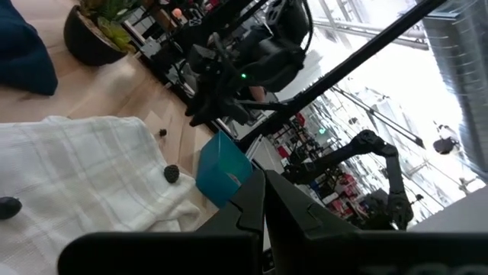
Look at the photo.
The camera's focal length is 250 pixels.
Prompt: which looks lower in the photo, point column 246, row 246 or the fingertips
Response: In the photo, point column 246, row 246 appears lower than the fingertips.

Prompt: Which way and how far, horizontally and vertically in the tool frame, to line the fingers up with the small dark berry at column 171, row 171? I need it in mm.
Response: The alignment correction needed for the small dark berry at column 171, row 171 in the gripper frame is 121 millimeters to the left and 115 millimeters down.

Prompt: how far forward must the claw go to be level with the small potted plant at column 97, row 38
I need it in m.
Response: In the gripper's forward direction, the gap from the tips to the small potted plant at column 97, row 38 measures 0.338 meters.

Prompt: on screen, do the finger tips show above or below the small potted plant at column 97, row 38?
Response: The finger tips appear below the small potted plant at column 97, row 38 in the picture.

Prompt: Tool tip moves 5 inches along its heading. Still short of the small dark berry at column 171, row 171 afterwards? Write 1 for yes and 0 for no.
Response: 1

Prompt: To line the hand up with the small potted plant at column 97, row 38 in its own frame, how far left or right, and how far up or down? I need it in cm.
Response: The alignment correction needed for the small potted plant at column 97, row 38 in the tool frame is 25.6 centimeters to the left and 7.5 centimeters up.

